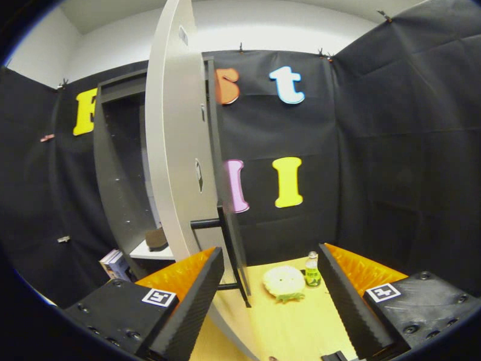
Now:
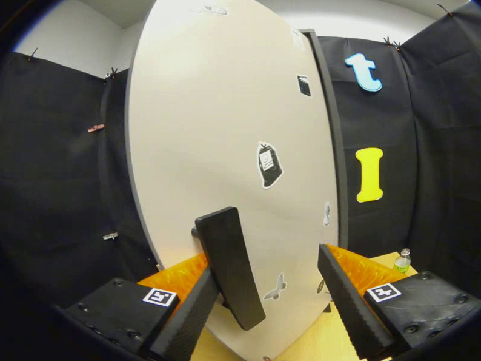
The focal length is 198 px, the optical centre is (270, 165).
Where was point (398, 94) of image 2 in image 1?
[322, 105]
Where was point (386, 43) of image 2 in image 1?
[318, 54]
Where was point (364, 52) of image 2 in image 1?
[292, 64]
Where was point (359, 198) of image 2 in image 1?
[277, 204]
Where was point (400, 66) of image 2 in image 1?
[329, 77]
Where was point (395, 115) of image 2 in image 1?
[316, 126]
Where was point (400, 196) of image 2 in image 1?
[322, 202]
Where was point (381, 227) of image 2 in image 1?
[305, 230]
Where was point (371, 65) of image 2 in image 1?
[296, 77]
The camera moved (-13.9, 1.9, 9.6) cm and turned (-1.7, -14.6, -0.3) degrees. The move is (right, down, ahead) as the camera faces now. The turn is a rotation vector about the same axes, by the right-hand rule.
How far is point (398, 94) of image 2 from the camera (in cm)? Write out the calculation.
Match in image 1: (322, 105)
Lens distortion: too large to triangulate
Depth by eye: about 82.8 cm
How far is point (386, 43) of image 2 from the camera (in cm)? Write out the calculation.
Match in image 1: (318, 54)
Lens distortion: too large to triangulate
Depth by eye: about 80.3 cm
